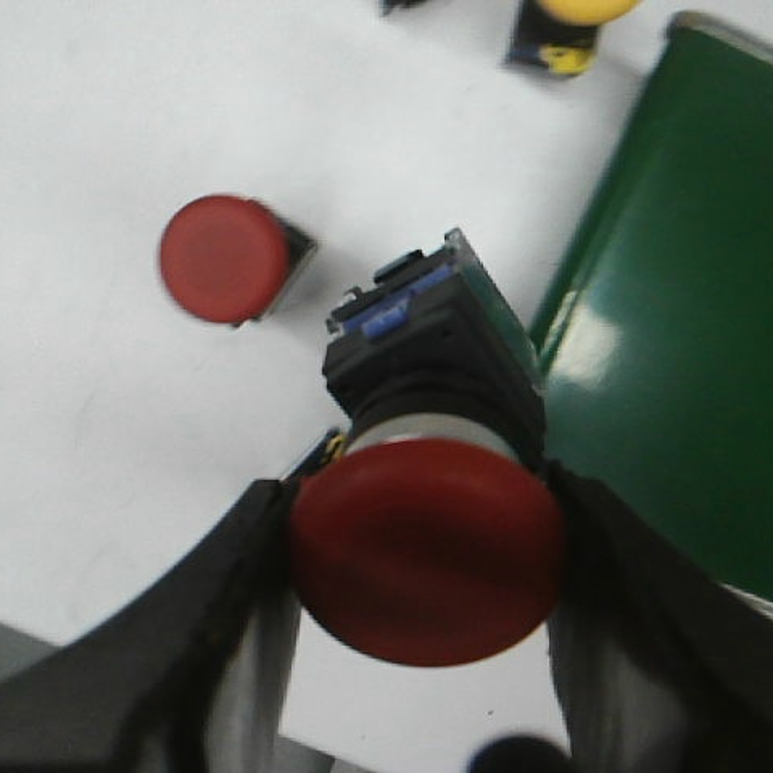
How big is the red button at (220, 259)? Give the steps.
True span: about 3.8 cm
Endpoints: (160, 259), (289, 259)
Span in pixels = 289 - 160 = 129 px
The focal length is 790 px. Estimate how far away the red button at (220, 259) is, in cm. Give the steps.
Distance from the camera = focal length * true span / span in pixels = 790 * 3.8 / 129 = 23.3 cm
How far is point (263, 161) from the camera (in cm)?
30.9
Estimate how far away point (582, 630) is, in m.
0.105
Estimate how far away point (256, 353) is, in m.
0.316
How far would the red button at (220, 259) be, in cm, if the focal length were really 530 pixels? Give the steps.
Distance from the camera = focal length * true span / span in pixels = 530 * 3.8 / 129 = 15.6 cm
